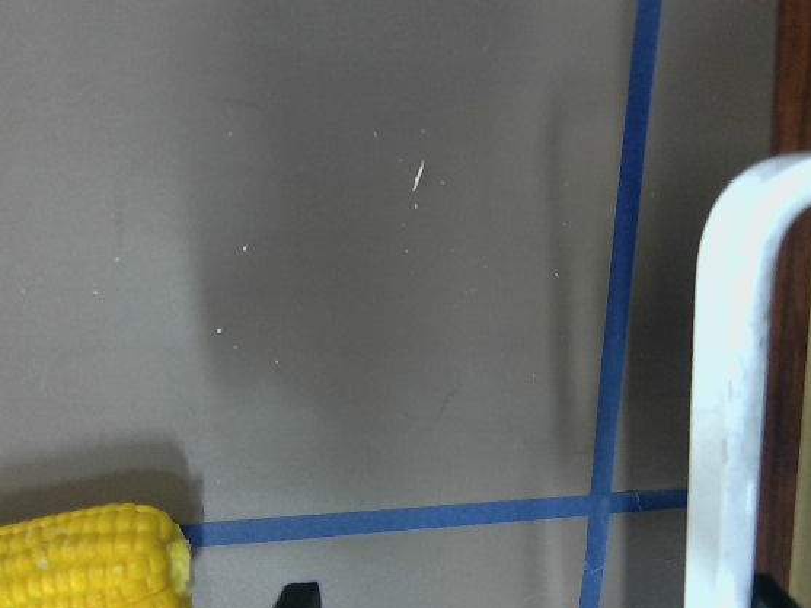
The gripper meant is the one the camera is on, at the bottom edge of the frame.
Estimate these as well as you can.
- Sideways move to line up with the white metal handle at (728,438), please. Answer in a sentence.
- The off-center distance of the white metal handle at (728,438) from the gripper centerline is 3.4 cm right.
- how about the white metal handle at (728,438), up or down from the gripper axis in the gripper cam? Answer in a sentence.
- In my own camera frame, to point at the white metal handle at (728,438) I have to go up.
